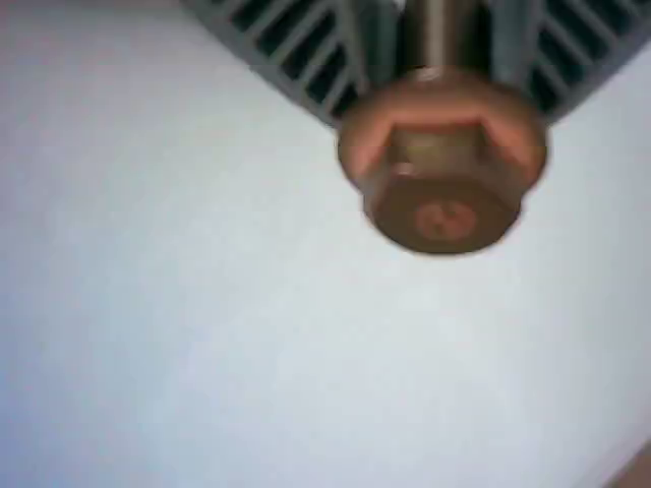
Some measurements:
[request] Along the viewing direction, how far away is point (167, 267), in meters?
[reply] 0.197 m
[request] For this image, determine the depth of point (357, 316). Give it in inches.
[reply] 7.9 in
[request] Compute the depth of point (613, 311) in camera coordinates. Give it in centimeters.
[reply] 19.4 cm
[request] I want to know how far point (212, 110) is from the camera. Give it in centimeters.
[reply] 17.0 cm
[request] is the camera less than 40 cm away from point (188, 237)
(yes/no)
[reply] yes
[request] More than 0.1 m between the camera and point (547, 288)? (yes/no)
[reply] yes
